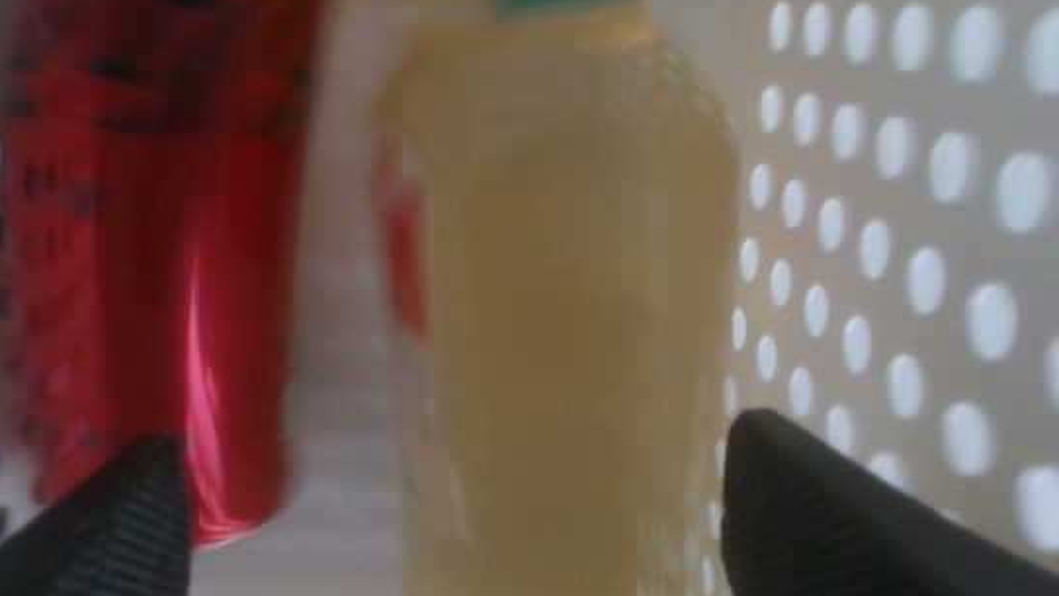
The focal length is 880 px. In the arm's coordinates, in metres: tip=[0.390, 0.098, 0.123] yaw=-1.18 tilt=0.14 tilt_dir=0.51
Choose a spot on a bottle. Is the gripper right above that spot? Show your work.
Bottle: pixel (557, 174)
Going straight down, the gripper lands at: (459, 311)
Error right in the picture ~ 0.022 m
Error up in the picture ~ 0.032 m
Picture right, in the arm's axes = (cos(yaw), sin(yaw)) = (cos(-1.18), sin(-1.18)) = (0.381, -0.925)
Picture up, in the arm's axes = (-sin(yaw), cos(yaw)) = (0.925, 0.381)
Move = error right * picture right + error up * picture up = 0.022 * (0.381, -0.925) + 0.032 * (0.925, 0.381) = (0.038, -0.008) m
Target = tip + move = (0.390, 0.098) + (0.038, -0.008) = (0.428, 0.090) m
Distance to move = sqrt(0.038**2 + (-0.008)**2) = 0.039 m
Lined up (within 0.02 m)? 0.039 >= 0.02, so no
